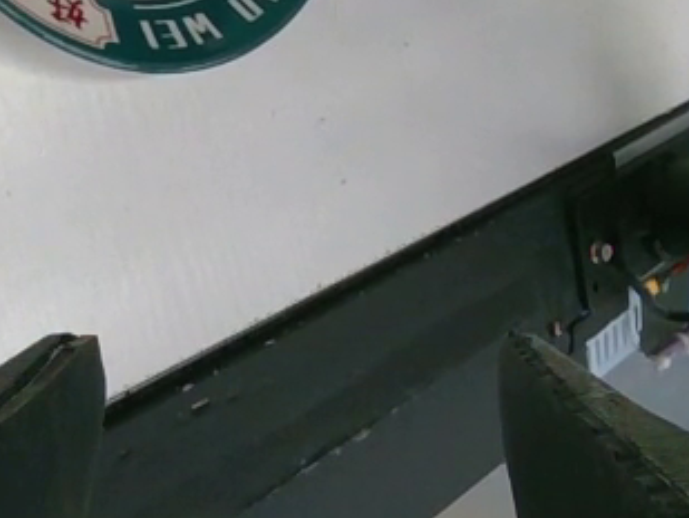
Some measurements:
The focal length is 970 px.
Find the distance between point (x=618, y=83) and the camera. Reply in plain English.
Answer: The estimated depth of point (x=618, y=83) from the camera is 58.4 centimetres.
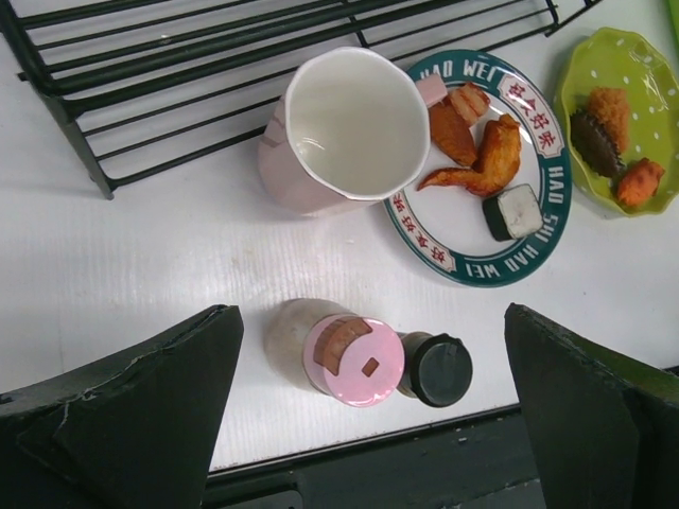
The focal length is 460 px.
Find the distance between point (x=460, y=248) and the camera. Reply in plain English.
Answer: The estimated depth of point (x=460, y=248) from the camera is 37.9 centimetres.
